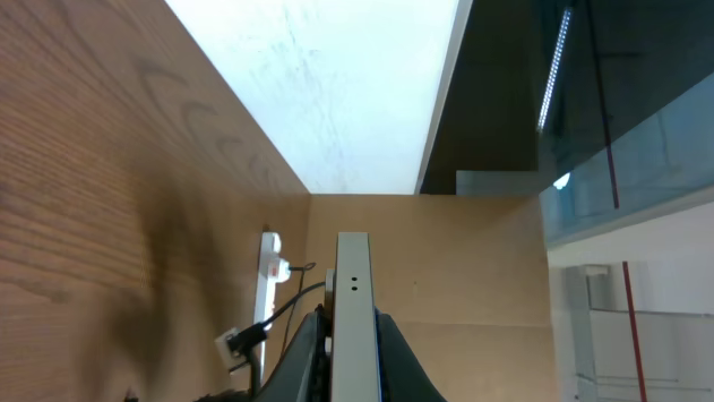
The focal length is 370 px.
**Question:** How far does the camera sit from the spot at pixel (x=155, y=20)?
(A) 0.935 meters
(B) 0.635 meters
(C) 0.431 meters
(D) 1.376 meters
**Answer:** C

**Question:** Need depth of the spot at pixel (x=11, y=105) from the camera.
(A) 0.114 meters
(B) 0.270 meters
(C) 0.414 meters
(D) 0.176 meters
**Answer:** B

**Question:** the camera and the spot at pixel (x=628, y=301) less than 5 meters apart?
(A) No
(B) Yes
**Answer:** B

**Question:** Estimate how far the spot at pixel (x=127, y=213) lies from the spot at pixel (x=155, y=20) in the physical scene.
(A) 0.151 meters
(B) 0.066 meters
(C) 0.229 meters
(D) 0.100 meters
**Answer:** C

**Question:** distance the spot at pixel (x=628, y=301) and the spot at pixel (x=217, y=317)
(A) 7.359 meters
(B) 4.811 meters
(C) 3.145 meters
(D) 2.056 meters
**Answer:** C

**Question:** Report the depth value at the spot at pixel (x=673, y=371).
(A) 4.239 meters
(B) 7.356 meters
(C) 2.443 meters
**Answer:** C

